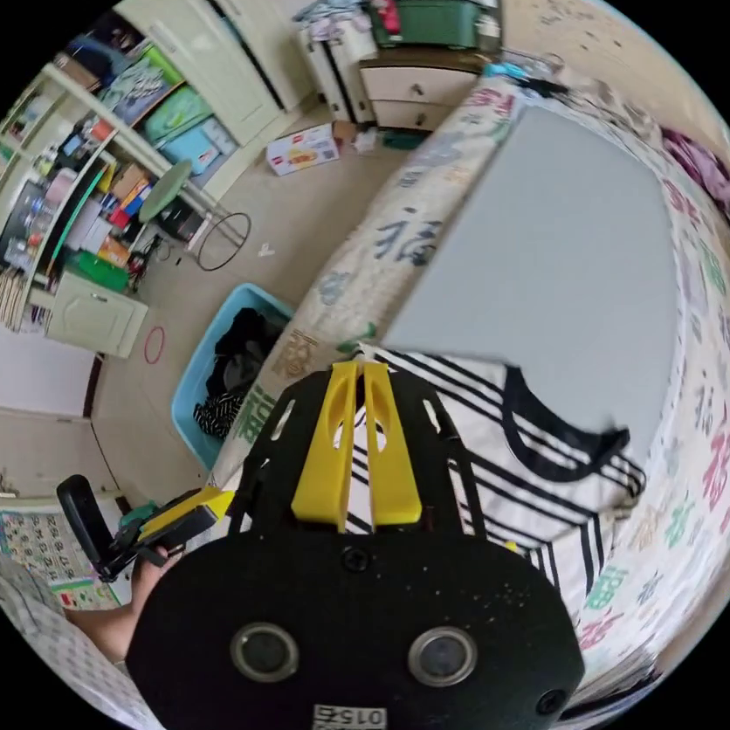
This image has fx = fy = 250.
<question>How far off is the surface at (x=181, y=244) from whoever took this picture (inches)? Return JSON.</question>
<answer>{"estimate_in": 45.7}</answer>
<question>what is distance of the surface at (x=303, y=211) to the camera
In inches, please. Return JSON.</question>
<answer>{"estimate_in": 40.4}</answer>
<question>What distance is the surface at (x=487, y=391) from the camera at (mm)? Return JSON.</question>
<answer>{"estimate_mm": 273}</answer>
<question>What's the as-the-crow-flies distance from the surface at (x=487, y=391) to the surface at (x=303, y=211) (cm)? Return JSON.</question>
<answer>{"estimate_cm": 115.8}</answer>
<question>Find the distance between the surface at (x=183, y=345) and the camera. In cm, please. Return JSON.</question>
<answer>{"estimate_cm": 108.1}</answer>
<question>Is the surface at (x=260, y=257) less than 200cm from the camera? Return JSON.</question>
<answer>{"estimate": true}</answer>
